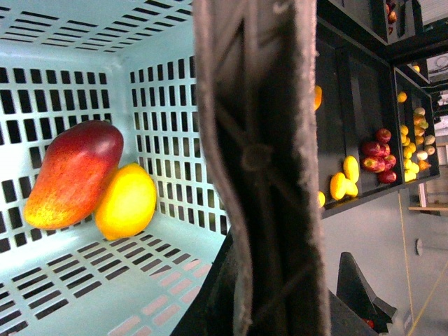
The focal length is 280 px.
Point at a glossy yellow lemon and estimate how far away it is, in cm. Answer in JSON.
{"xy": [125, 202], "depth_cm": 29.7}
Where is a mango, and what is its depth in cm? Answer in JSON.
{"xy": [73, 176], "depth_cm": 24.1}
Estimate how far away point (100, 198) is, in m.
0.281
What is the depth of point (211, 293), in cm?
7.2
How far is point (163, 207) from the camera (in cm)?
34.1
